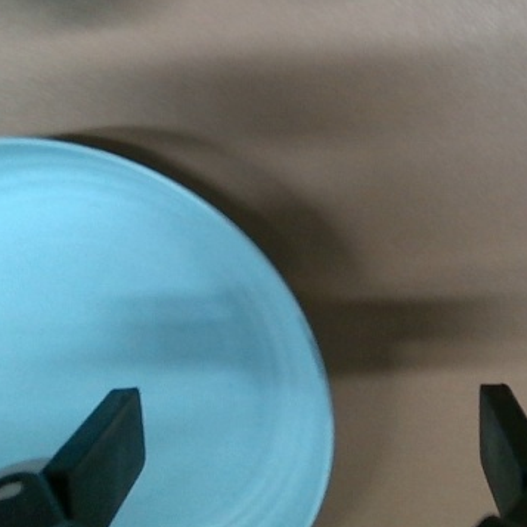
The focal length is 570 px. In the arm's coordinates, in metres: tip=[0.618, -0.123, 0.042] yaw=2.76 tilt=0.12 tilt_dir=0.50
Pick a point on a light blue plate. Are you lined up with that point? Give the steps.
Light blue plate: at (49, 275)
Spot straight below the gripper: (331, 315)
Gap right in the picture: about -0.107 m
Gap up in the picture: about 0.015 m
Picture right, in the arm's axes = (cos(yaw), sin(yaw)) = (cos(2.76), sin(2.76)) = (-0.928, 0.372)
Picture up, in the arm's axes = (-sin(yaw), cos(yaw)) = (-0.372, -0.928)
Move = gap right * picture right + gap up * picture up = -0.107 * (-0.928, 0.372) + 0.015 * (-0.372, -0.928) = (0.094, -0.054) m
New position = tip + move = (0.618, -0.123) + (0.094, -0.054) = (0.712, -0.177) m
Length of the move = sqrt(0.094^2 + (-0.054)^2) = 0.108 m
Lined up (within 0.02 m)? 0.108 >= 0.02, so no
